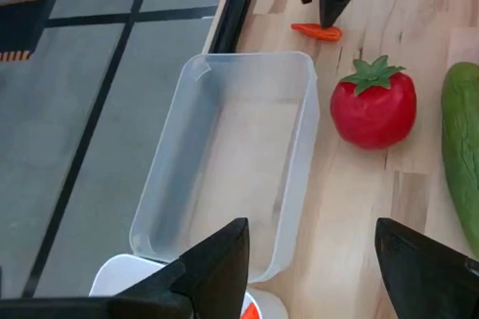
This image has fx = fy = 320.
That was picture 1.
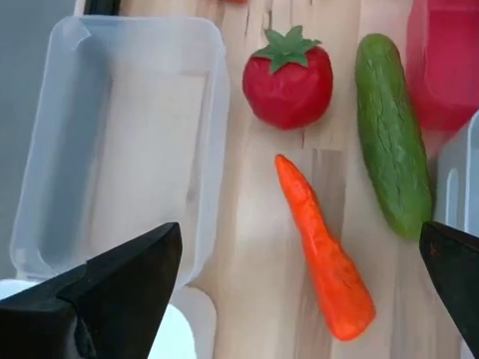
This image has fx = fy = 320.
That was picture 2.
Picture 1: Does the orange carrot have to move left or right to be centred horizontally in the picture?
left
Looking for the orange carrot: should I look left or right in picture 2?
right
